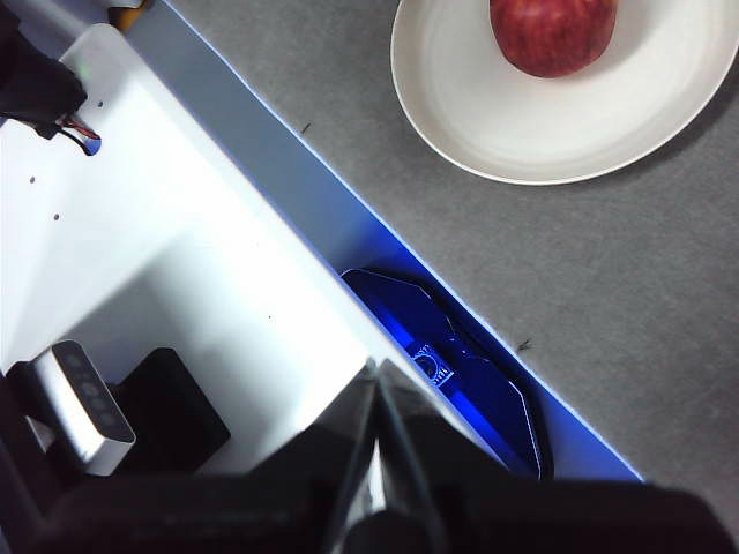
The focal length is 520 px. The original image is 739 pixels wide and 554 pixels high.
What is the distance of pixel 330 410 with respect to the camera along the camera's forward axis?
0.10 meters

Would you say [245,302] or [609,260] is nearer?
[609,260]

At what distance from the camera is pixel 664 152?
0.30 meters

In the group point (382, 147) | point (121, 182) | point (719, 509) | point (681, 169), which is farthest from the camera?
point (121, 182)

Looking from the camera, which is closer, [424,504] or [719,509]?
[424,504]

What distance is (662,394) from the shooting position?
0.28 meters

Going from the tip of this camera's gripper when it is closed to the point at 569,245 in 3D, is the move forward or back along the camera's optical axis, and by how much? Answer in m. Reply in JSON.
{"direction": "forward", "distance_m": 0.179}

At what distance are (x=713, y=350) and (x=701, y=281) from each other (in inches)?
1.49

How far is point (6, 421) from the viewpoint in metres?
0.32

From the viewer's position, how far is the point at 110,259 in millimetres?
417

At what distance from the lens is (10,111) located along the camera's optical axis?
40.8 centimetres

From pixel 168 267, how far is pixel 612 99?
32.6 cm

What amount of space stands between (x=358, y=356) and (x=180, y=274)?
15.1 cm

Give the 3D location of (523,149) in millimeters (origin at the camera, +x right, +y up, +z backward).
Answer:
(90, 79, -326)

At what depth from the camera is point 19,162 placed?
18.51 inches

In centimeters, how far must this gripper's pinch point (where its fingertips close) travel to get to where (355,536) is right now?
5.7

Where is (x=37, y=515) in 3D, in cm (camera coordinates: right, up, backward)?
(-19.5, -13.8, -29.7)

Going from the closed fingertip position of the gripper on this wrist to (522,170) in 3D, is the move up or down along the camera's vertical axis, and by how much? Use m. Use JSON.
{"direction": "up", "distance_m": 0.090}

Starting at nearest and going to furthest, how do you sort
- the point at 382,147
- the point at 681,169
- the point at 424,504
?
1. the point at 424,504
2. the point at 681,169
3. the point at 382,147

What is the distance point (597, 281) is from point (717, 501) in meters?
0.13

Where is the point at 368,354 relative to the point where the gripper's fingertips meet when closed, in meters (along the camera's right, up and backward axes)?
(-0.007, -0.028, -0.216)

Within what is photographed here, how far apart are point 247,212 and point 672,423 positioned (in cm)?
30.9

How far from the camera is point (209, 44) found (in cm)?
42.4

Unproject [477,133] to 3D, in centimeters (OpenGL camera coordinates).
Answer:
(6.4, 9.2, -33.6)

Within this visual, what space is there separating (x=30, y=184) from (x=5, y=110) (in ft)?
0.24

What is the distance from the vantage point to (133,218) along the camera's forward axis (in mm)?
416

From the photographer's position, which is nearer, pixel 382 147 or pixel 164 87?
pixel 382 147
